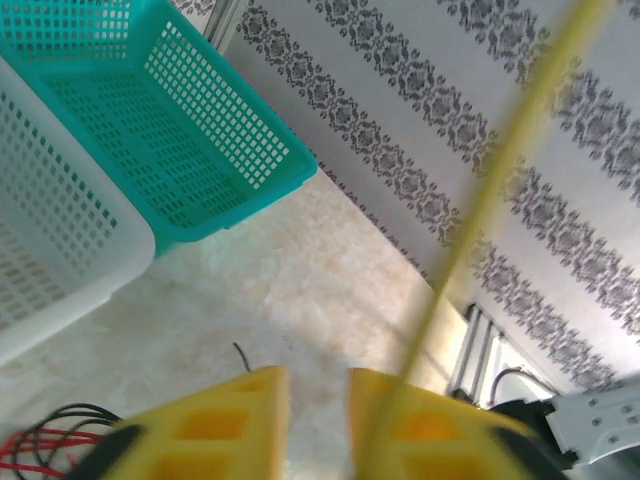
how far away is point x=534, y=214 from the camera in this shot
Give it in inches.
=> Point x=534, y=214 sits about 25.1 inches away.
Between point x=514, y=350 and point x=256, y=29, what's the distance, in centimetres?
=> My estimate is 78.1 centimetres.
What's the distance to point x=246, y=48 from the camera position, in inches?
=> Somewhere near 30.1 inches.
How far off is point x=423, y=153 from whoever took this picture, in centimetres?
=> 68.5 centimetres, roughly.
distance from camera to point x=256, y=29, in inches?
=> Around 29.1 inches.
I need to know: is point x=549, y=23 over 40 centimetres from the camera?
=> yes
